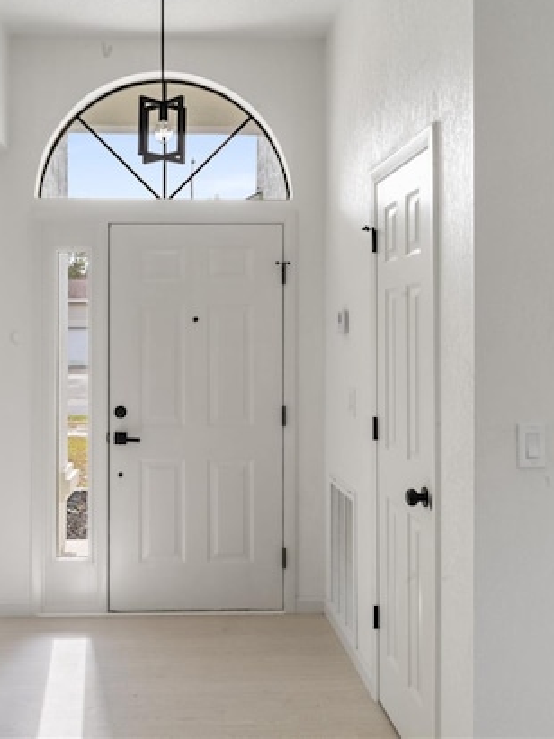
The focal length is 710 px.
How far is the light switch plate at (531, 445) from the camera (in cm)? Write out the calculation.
Edges: (531, 423), (531, 468)
Real size: about 11.4 cm
Size in pixels = 468 - 423 = 45 px
Depth = focal length * real size / size in pixels = 710 * 11.4 / 45 = 179.9 cm
